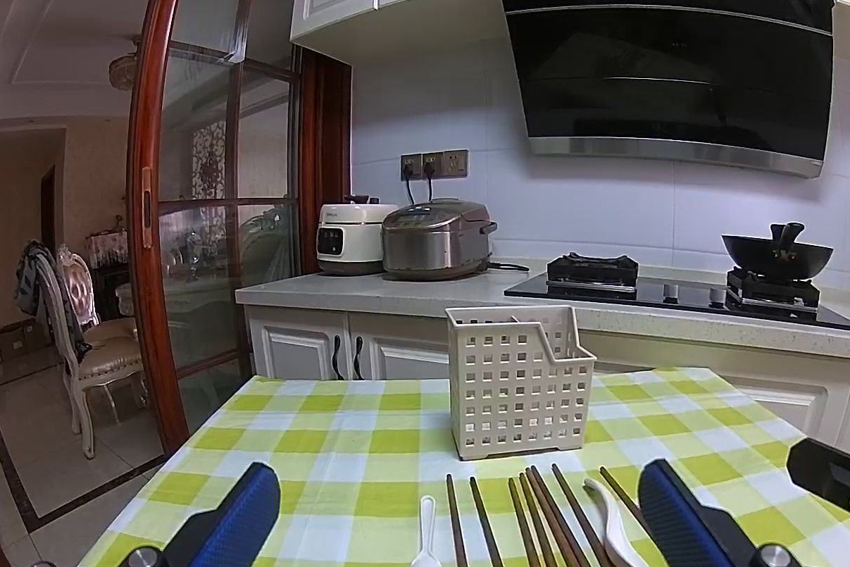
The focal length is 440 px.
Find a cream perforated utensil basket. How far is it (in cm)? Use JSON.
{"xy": [522, 372], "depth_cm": 42.9}
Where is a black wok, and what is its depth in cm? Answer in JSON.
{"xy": [784, 260], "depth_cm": 73.5}
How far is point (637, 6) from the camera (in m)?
0.766
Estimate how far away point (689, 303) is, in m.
0.775
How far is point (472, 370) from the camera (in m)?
0.418
